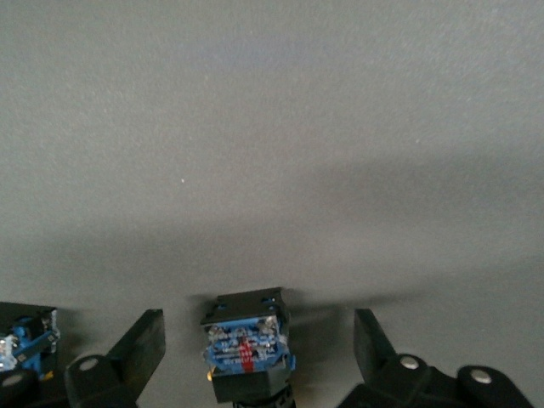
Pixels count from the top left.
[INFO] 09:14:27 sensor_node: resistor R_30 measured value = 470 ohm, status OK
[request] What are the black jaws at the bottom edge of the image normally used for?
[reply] Gripping and holding objects
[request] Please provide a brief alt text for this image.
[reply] Black gripper jaws and small black-and-blue devices appear along the lower edge of a plain grey surface.
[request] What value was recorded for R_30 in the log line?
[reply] 470 ohm
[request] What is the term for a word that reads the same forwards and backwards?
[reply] Such a word is called a palindrome.
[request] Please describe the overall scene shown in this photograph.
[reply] The photograph shows a largely empty, plain grey surface with soft shadows across it. Along the bottom are two black gripper fingers, with a black object that has a blue, patterned face between them. Part of another black-and-blue object is visible at the lower left.
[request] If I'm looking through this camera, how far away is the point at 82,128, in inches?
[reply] That's 6.2 inches.
